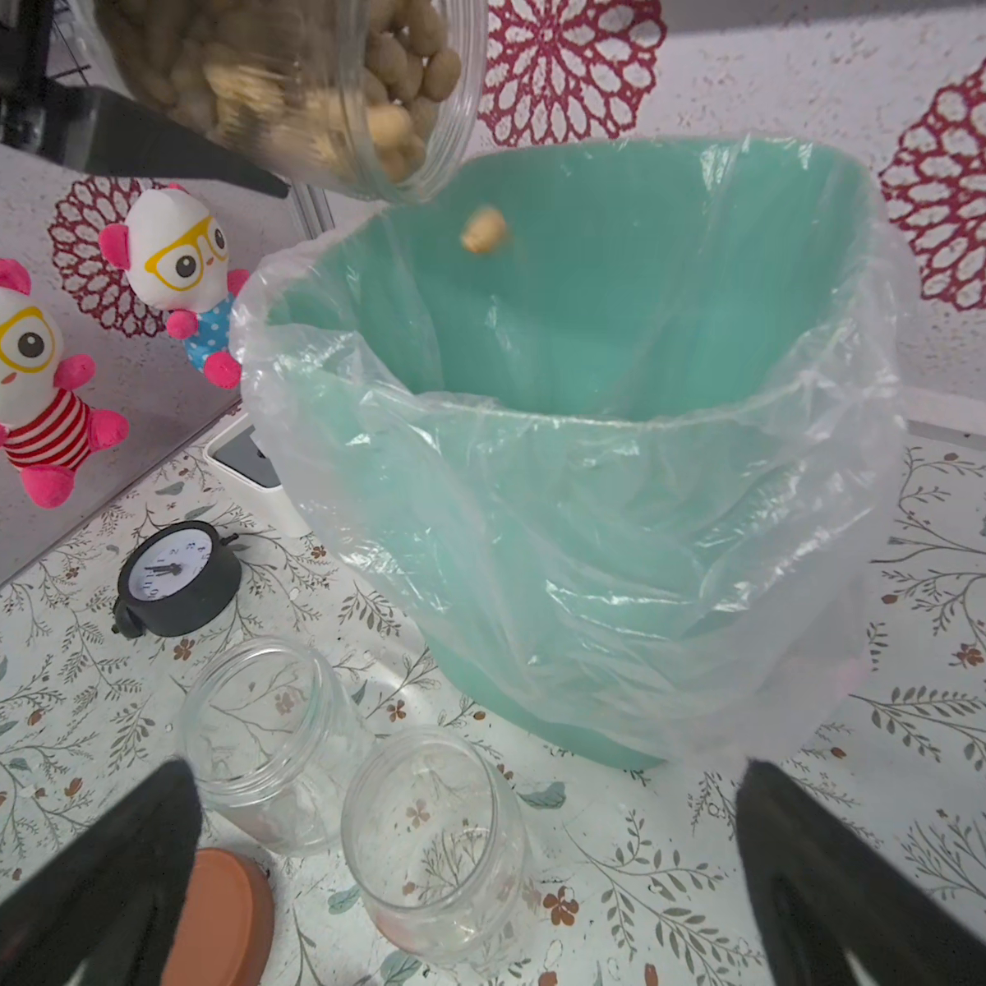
The gap between the jaw tips and the small round clock located at <182, 569> is about 44cm.
